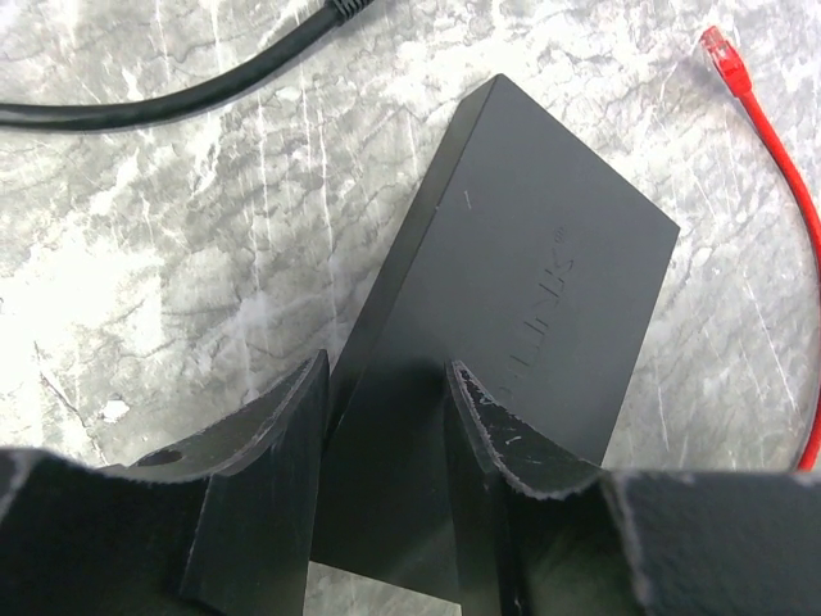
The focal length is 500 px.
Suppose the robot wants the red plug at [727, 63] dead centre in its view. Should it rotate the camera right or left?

right

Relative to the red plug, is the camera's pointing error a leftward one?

yes

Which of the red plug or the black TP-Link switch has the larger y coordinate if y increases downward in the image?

the black TP-Link switch

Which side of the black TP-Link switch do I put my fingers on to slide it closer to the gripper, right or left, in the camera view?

right

